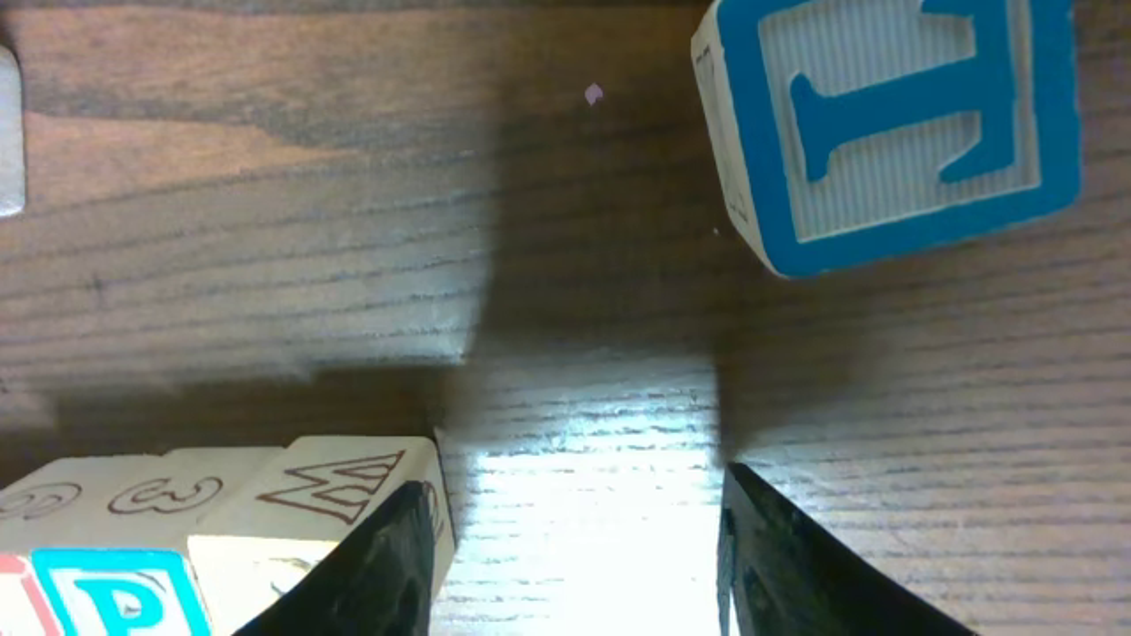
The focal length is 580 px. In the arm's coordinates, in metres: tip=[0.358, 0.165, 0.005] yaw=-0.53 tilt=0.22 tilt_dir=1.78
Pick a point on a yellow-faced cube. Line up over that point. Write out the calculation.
Yellow-faced cube: at (303, 514)
Spot straight below the gripper: (570, 479)
Offset right in the picture ≈ -0.039 m
Offset up in the picture ≈ 0.005 m (measured parallel to the ground, though from here the point appears below the landing spot)
Picture right, in the arm's axes = (cos(yaw), sin(yaw)) = (cos(-0.53), sin(-0.53)) = (0.863, -0.506)
Picture up, in the arm's axes = (-sin(yaw), cos(yaw)) = (0.506, 0.863)
Move = offset right × picture right + offset up × picture up = -0.039 × (0.863, -0.506) + 0.005 × (0.506, 0.863) = (-0.031, 0.024) m
Goal = tip + move = (0.358, 0.165) + (-0.031, 0.024) = (0.327, 0.189) m
Length of the move = √((-0.031)² + 0.024²) = 0.039 m
Lined up to begin with (within 0.02 m)? 0.039 ≥ 0.02, so no
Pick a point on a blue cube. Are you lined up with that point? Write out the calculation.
Blue cube: at (893, 124)
Spot straight below the gripper: (570, 479)
Offset right in the picture ≈ 0.036 m
Offset up in the picture ≈ 0.063 m
Picture right, in the arm's axes = (cos(yaw), sin(yaw)) = (cos(-0.53), sin(-0.53)) = (0.863, -0.506)
Picture up, in the arm's axes = (-sin(yaw), cos(yaw)) = (0.506, 0.863)
Move = offset right × picture right + offset up × picture up = 0.036 × (0.863, -0.506) + 0.063 × (0.506, 0.863) = (0.063, 0.036) m
Goal = tip + move = (0.358, 0.165) + (0.063, 0.036) = (0.421, 0.201) m
Length of the move = √(0.063² + 0.036²) = 0.073 m
Lined up (within 0.02 m)? 0.073 ≥ 0.02, so no
